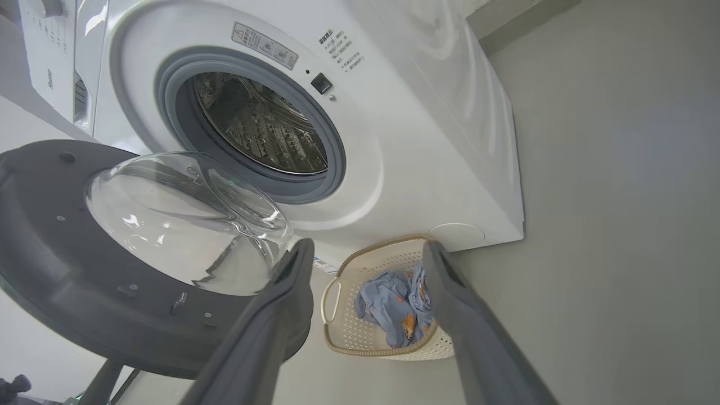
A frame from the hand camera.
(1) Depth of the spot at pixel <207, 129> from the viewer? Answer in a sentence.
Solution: The camera is separated from the spot at pixel <207, 129> by 53.7cm.
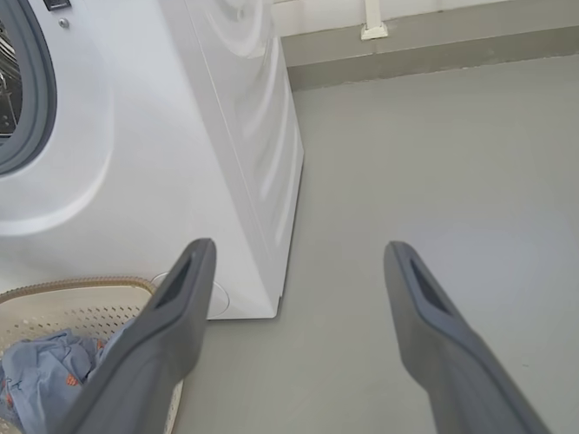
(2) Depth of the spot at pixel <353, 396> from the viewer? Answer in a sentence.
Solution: The camera is separated from the spot at pixel <353, 396> by 50.5cm.
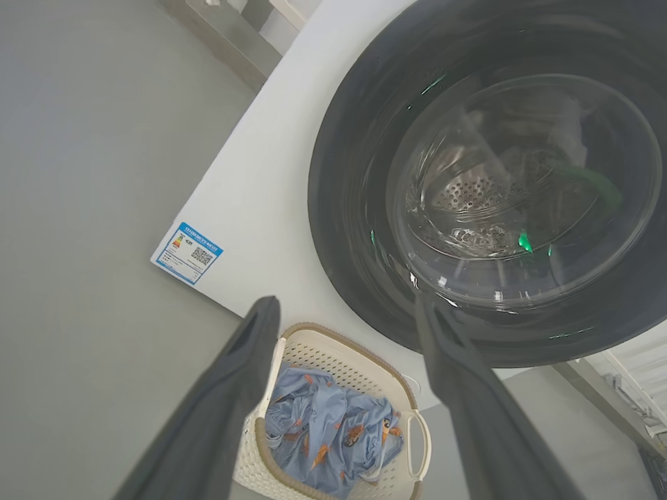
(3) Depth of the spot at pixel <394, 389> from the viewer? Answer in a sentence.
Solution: The camera is separated from the spot at pixel <394, 389> by 59.2cm.
